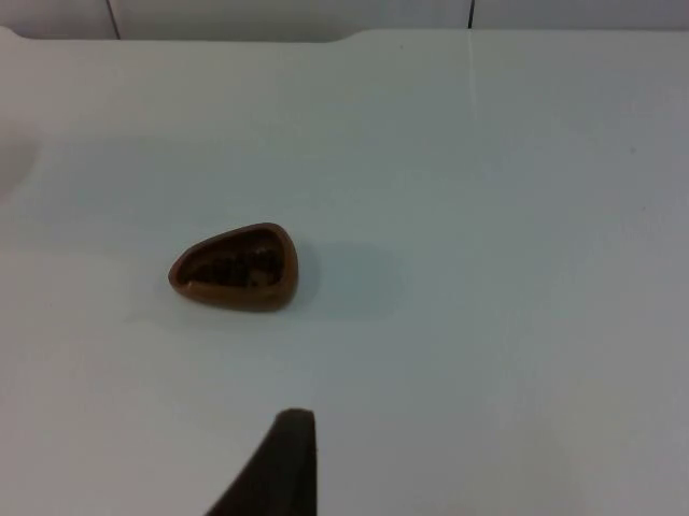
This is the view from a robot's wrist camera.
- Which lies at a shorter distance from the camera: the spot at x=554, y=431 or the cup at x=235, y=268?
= spot at x=554, y=431
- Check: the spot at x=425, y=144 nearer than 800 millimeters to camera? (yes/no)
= yes
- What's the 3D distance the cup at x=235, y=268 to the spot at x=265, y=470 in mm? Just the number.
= 418
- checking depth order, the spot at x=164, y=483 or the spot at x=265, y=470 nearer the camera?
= spot at x=265, y=470
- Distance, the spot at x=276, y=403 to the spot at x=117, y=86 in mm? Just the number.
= 412
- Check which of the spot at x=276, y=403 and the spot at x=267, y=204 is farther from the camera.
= spot at x=267, y=204
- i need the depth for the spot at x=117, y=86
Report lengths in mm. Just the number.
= 675
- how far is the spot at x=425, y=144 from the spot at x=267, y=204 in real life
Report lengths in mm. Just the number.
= 160
